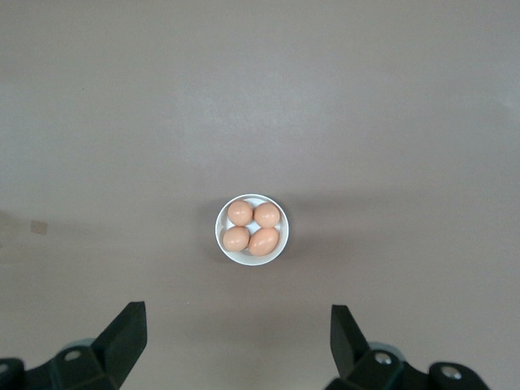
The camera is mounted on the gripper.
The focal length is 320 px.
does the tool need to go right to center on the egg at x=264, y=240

yes

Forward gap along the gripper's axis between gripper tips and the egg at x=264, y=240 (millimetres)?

339

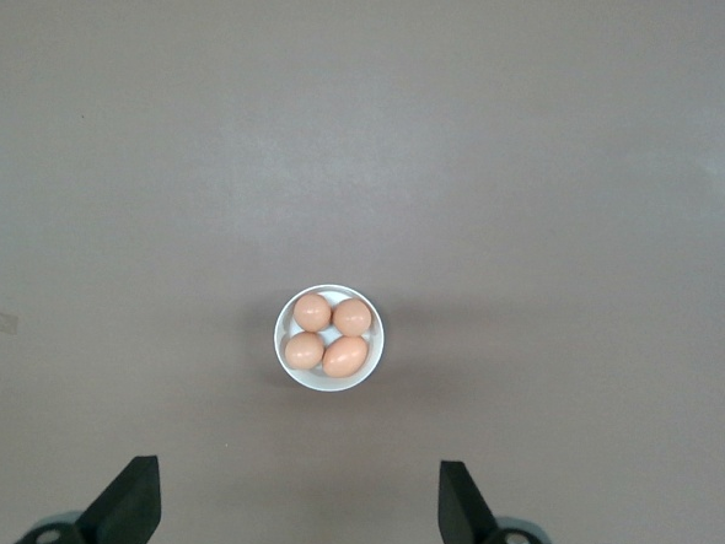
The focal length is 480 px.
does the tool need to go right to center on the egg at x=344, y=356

yes

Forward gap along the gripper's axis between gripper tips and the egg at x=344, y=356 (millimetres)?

346

